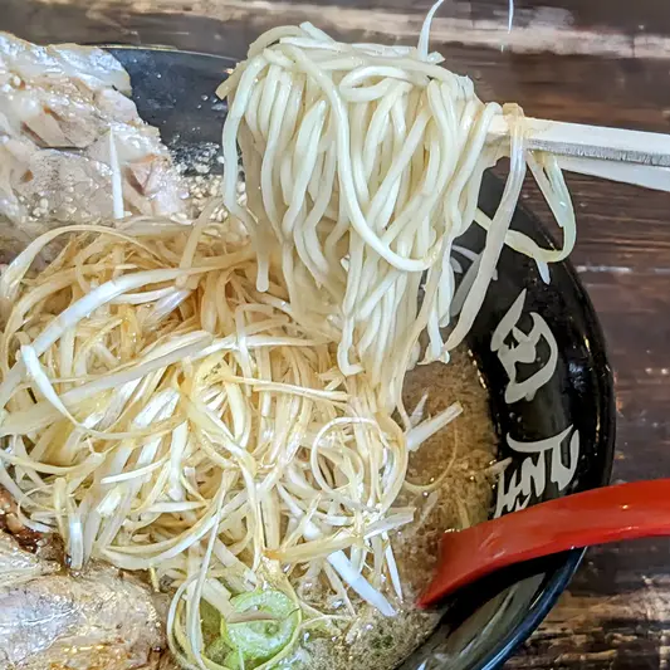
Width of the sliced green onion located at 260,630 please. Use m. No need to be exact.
0.02

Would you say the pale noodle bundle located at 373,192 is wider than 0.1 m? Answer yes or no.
No

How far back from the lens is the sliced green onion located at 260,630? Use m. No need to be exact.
0.35

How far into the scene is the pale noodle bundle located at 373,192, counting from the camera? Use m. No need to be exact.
0.32

